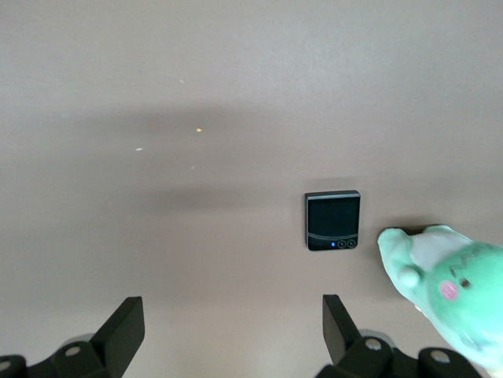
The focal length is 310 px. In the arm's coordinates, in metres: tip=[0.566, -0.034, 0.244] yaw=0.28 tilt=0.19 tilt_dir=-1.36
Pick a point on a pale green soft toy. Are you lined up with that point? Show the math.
Pale green soft toy: pixel (448, 273)
Going straight down, the gripper lands at: (245, 177)
Error right in the picture ≈ 0.205 m
Error up in the picture ≈ -0.065 m
Picture right, in the arm's axes = (cos(yaw), sin(yaw)) = (cos(0.28), sin(0.28)) = (0.961, 0.276)
Picture up, in the arm's axes = (-sin(yaw), cos(yaw)) = (-0.276, 0.961)
Move = error right · picture right + error up · picture up = 0.205 · (0.961, 0.276) + (-0.065) · (-0.276, 0.961) = (0.215, -0.006) m
Target = tip + move = (0.566, -0.034) + (0.215, -0.006) = (0.781, -0.040) m
Distance to move = √(0.215² + (-0.006)²) = 0.215 m
Lined up (within 0.02 m)? 0.215 ≥ 0.02, so no
